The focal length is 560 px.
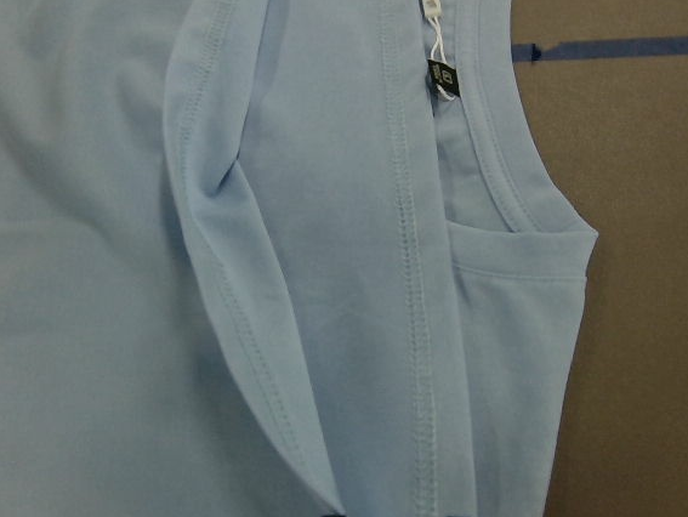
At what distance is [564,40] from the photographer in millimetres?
248

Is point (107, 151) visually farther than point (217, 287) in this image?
Yes

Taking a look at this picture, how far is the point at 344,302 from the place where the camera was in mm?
217

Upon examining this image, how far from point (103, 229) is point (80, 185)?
0.029 metres

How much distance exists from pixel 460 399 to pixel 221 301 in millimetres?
94

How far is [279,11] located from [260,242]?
0.128m

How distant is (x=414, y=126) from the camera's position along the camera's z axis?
242 mm

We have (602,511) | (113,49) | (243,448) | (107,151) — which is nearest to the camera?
(602,511)

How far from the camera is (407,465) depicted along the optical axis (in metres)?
0.190

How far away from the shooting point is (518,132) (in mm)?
233

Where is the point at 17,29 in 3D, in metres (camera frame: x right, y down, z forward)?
(-0.179, -0.126, 0.306)

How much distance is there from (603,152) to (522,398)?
0.106 metres

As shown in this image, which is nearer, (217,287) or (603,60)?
(217,287)

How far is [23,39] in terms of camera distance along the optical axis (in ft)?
0.990

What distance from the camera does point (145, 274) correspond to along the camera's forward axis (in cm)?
23.6

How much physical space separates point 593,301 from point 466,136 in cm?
8.4

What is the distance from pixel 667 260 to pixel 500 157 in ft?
0.242

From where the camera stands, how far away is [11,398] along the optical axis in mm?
226

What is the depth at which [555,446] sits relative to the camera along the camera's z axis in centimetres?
18.9

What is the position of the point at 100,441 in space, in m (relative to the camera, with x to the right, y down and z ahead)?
(-0.092, 0.069, 0.213)

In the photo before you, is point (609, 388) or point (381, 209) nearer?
point (609, 388)

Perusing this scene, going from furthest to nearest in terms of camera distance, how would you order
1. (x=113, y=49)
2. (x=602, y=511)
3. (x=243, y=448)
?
(x=113, y=49) > (x=243, y=448) > (x=602, y=511)

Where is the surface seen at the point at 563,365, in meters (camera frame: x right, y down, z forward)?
(0.077, 0.038, 0.197)
